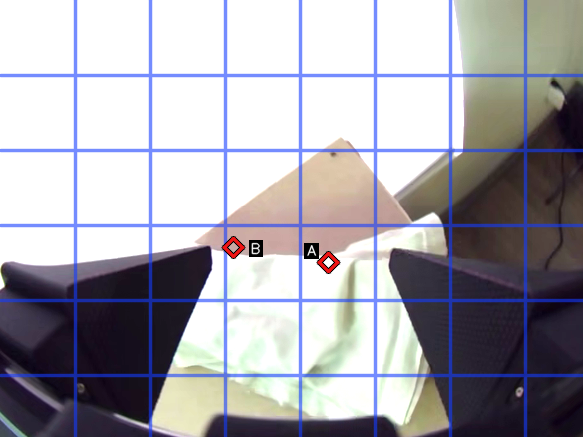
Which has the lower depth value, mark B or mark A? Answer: mark A
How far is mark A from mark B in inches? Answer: 6.6
